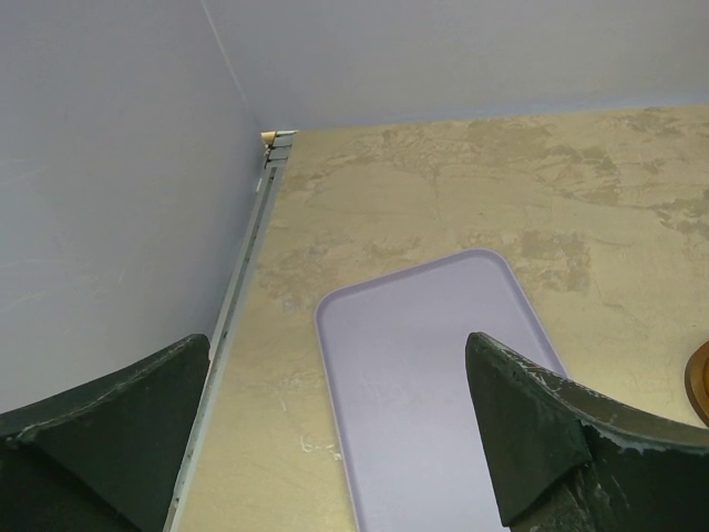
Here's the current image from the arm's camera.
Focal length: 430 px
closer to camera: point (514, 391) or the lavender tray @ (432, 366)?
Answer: point (514, 391)
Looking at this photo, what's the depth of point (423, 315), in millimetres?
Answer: 466 mm
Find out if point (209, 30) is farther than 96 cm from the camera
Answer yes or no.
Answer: no
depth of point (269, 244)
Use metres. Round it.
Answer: 0.57 m
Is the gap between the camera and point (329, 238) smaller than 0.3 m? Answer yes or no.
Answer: no
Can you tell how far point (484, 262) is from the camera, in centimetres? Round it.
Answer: 49 cm
